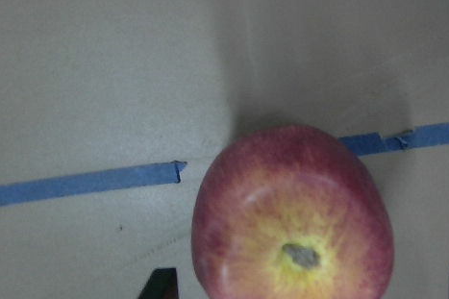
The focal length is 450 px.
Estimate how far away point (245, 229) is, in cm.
13.8
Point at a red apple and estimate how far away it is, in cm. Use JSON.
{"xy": [291, 238], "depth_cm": 13.8}
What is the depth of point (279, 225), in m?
0.137
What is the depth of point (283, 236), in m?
0.138
